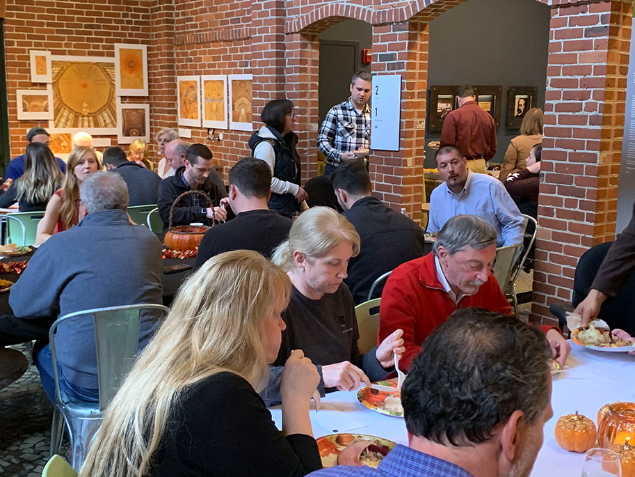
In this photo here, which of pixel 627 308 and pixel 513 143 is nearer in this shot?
pixel 627 308

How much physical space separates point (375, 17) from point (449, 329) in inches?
224

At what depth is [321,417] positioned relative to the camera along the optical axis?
229cm

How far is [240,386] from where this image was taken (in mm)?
1636

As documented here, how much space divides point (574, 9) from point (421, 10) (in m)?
1.39

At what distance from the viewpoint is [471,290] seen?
9.65 feet

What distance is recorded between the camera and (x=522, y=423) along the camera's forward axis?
1.28 meters

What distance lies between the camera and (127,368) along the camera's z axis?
3141 millimetres

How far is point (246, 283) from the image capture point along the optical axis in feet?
5.93

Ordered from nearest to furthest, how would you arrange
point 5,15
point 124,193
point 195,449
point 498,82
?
point 195,449 < point 124,193 < point 5,15 < point 498,82

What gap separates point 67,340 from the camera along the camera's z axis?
3.28 meters

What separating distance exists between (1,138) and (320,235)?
25.2 ft

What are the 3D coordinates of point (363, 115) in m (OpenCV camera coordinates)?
(0.43, -1.15, 7.25)

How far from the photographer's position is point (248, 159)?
4.32m

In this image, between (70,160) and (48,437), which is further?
(70,160)

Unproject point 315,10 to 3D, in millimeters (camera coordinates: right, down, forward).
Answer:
(-23, -2134, 7240)

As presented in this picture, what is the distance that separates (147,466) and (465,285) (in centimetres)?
166

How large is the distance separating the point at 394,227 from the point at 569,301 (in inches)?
70.6

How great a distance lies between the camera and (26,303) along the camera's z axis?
335cm

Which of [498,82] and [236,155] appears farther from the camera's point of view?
[498,82]

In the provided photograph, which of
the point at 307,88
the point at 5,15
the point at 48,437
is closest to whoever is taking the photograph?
the point at 48,437

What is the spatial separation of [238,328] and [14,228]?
4.13 m

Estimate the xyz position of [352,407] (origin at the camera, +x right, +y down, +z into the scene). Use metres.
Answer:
(0.11, 0.53, 2.37)
